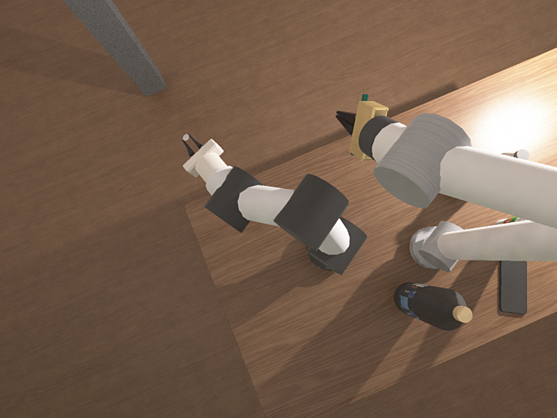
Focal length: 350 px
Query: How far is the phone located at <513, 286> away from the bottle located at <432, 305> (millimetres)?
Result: 400 mm.
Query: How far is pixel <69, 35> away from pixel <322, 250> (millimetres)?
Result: 2194 mm.
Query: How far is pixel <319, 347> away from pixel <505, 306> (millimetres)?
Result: 524 mm.
